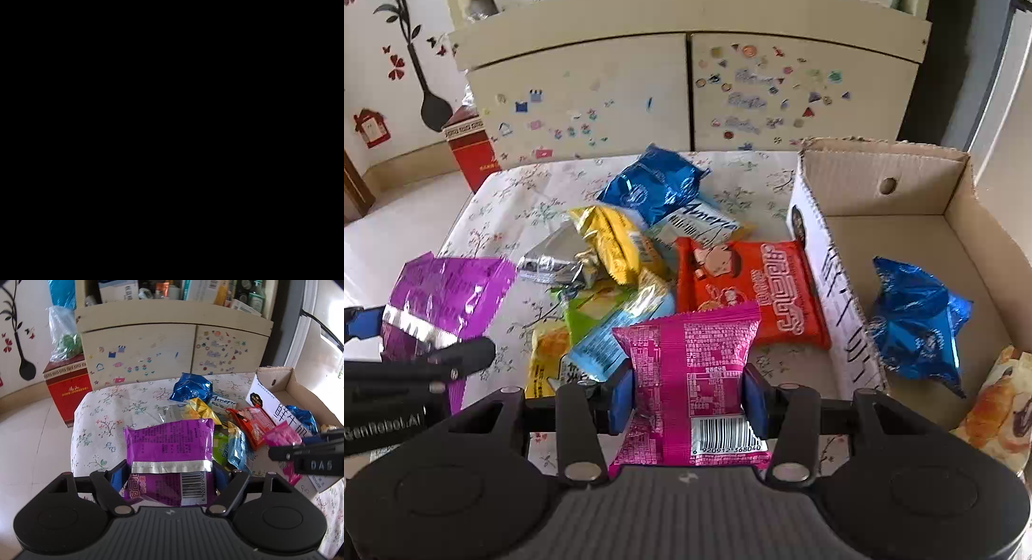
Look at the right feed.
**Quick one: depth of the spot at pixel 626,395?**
0.108 meters

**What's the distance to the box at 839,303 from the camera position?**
0.206 meters

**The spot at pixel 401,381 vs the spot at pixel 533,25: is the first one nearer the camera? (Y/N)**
Y

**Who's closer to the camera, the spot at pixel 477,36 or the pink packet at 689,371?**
the pink packet at 689,371

